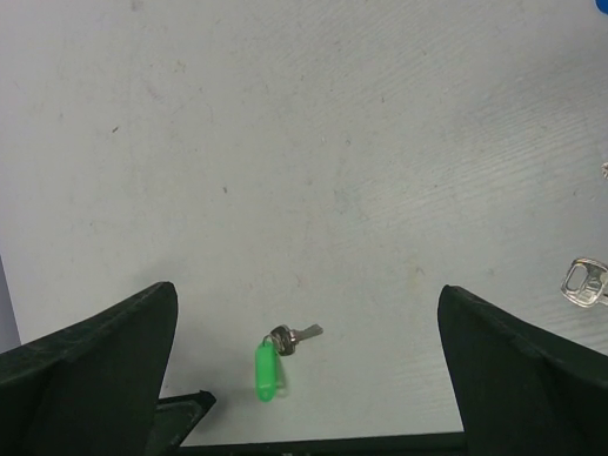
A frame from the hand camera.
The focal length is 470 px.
Towing the green tag at [265, 351] and the small silver key at [596, 289] away from the lens together, is the green tag at [265, 351] the trailing one?
no
If the small silver key at [596, 289] rolls and bumps the green tag at [265, 351], does the green tag at [265, 351] get pushed left or right as the camera sees it?
left
Copying the photo's arrangement of the green tag at [265, 351] and the small silver key at [596, 289] onto a shelf, which side would the green tag at [265, 351] occupy, left or right?
left
